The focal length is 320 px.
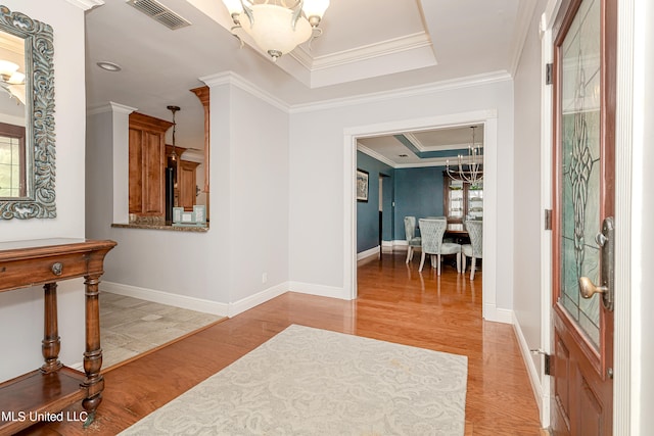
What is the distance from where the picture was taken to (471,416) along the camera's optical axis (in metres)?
1.76

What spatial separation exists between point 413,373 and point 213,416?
1270 mm

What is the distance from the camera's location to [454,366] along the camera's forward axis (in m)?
2.28

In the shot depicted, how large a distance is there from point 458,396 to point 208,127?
3.26 metres

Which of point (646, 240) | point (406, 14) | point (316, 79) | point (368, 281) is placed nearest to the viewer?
point (646, 240)

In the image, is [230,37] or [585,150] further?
[230,37]

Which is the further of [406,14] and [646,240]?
[406,14]

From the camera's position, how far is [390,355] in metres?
2.43

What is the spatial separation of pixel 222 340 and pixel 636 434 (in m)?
2.64

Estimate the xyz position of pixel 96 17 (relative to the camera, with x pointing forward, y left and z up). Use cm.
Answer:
(226, 161, 140)

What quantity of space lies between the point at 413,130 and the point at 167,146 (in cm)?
541

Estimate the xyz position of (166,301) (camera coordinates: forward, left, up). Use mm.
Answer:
(3707, 1843, -960)

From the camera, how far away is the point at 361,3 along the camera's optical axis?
2533mm

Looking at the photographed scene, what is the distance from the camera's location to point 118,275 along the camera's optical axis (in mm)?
4109

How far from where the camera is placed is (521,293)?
2592 mm

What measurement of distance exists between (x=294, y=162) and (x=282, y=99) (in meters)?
0.80

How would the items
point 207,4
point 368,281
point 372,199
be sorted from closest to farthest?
1. point 207,4
2. point 368,281
3. point 372,199

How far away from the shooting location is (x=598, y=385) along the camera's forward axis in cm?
95

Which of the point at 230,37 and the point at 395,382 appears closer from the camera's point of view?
the point at 395,382

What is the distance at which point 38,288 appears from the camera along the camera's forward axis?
1.88 meters

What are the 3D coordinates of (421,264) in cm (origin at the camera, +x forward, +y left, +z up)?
(571, -167, -83)

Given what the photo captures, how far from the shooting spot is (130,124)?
4434 mm

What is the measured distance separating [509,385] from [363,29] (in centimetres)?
301
